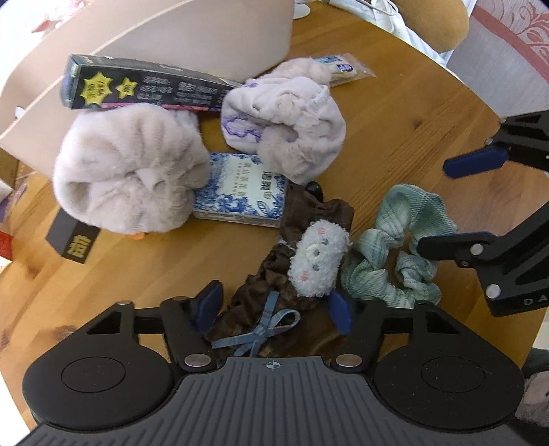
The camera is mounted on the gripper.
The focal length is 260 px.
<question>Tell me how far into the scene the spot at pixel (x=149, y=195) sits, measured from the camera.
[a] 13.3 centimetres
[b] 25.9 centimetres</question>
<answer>[a] 13.3 centimetres</answer>
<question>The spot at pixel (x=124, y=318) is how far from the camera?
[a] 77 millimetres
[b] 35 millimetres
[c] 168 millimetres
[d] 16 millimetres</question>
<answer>[a] 77 millimetres</answer>
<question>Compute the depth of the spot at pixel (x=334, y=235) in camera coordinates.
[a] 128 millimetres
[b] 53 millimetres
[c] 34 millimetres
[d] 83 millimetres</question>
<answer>[a] 128 millimetres</answer>
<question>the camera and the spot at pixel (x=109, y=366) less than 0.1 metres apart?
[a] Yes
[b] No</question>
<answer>[a] Yes</answer>
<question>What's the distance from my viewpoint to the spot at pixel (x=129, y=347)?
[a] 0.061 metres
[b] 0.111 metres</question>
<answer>[a] 0.061 metres</answer>
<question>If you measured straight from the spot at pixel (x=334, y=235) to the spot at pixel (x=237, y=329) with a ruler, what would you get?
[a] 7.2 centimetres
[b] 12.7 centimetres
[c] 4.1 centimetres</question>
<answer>[a] 7.2 centimetres</answer>
